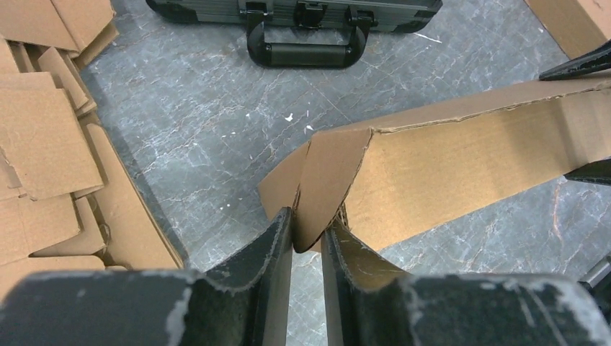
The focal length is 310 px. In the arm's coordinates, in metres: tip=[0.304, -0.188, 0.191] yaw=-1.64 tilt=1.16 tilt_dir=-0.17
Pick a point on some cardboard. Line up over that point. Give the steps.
Cardboard: pixel (408, 169)
Going straight down, the gripper lands at: (306, 212)
Offset right in the image: about 0.052 m
Offset up in the image: about 0.024 m
Image right, in the arm's axes = (cos(yaw), sin(yaw)) = (cos(-1.64), sin(-1.64)) = (-0.069, -0.998)
Image up, in the arm's axes = (-sin(yaw), cos(yaw)) = (0.998, -0.069)
Move = offset right * image right + offset up * image up = 0.052 * (-0.069, -0.998) + 0.024 * (0.998, -0.069) = (0.020, -0.054) m
New position = tip + move = (0.304, -0.188) + (0.020, -0.054) = (0.324, -0.242) m
Distance to move = sqrt(0.020^2 + (-0.054)^2) = 0.058 m
Lined up already (within 0.02 m)? 0.058 >= 0.02, so no
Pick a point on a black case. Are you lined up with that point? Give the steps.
Black case: pixel (398, 16)
Going straight down, the gripper lands at: (306, 212)
Offset right in the image: about 0.141 m
Offset up in the image: about 0.255 m
Image right, in the arm's axes = (cos(yaw), sin(yaw)) = (cos(-1.64), sin(-1.64)) = (-0.069, -0.998)
Image up, in the arm's axes = (-sin(yaw), cos(yaw)) = (0.998, -0.069)
Move = offset right * image right + offset up * image up = 0.141 * (-0.069, -0.998) + 0.255 * (0.998, -0.069) = (0.245, -0.158) m
New position = tip + move = (0.304, -0.188) + (0.245, -0.158) = (0.549, -0.346) m
Distance to move = sqrt(0.245^2 + (-0.158)^2) = 0.292 m
Lined up (within 0.02 m)? 0.292 >= 0.02, so no
